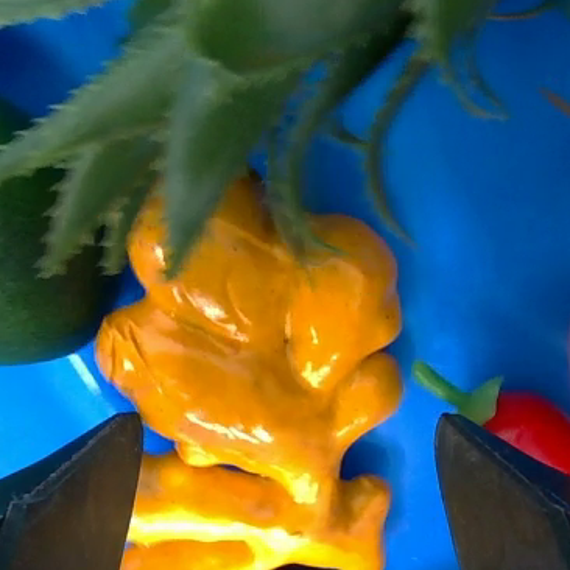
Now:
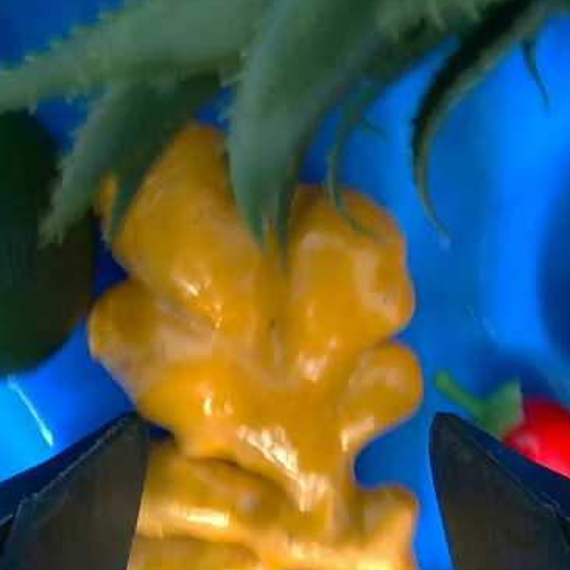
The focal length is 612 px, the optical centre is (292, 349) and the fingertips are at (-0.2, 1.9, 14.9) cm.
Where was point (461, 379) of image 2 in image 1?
[447, 373]
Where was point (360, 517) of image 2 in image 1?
[345, 506]
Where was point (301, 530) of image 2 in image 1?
[294, 521]
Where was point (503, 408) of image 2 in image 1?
[482, 402]
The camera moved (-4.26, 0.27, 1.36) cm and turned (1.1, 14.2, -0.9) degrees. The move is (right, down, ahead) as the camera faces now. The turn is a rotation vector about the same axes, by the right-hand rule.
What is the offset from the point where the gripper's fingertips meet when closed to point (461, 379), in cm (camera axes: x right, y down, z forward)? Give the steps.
Match in image 1: (447, 373)
Lens distortion: small
Corrected for the turn = (447, 373) rotated by (-1.1, -14.2, 0.9) degrees = (292, 385)
Shift in x = 292 - 461 = -169 px
Pixels from centre = 292 - 292 = 0 px
Depth = (focal length * move right - pixels from centre * move ahead) / shift = (612 * (-4.26) - 0 * 1.36) / (-169) = (-2607.12 - 0) / (-169) = -2607.12 / (-169) = 15.4 cm
Right of the camera = (x - centre x) * depth / focal length = (461 - 292) * 15.4 / 612 = 4.3 cm
Down from the camera = (y - centre y) * depth / focal length = (379 - 349) * 15.4 / 612 = 0.8 cm
Offset = (right, down, depth) - fingertips = (4.3, 0.8, 15.4) - (-0.2, 1.9, 14.9) = (4.5, -1.1, 0.5) cm
Would closing now pinch that exact spot? maybe
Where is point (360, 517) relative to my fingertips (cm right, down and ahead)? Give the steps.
Match in image 1: (345, 506)
Lens distortion: small
Corrected for the turn = (345, 506) rotated by (-1.1, -14.2, 0.9) degrees = (190, 520)
Shift in x = 190 - 360 = -170 px
Pixels from centre = 190 - 292 = -102 px
Depth = (focal length * move right - pixels from centre * move ahead) / shift = (612 * (-4.26) - (-102) * 1.36) / (-170) = (-2607.12 - (-138.72)) / (-170) = -2468.4 / (-170) = 14.5 cm
Right of the camera = (x - centre x) * depth / focal length = (360 - 292) * 14.5 / 612 = 1.6 cm
Down from the camera = (y - centre y) * depth / focal length = (517 - 349) * 14.5 / 612 = 4.0 cm
Offset = (right, down, depth) - fingertips = (1.6, 4.0, 14.5) - (-0.2, 1.9, 14.9) = (1.8, 2.1, -0.4) cm
Would closing now pinch that exact spot? maybe
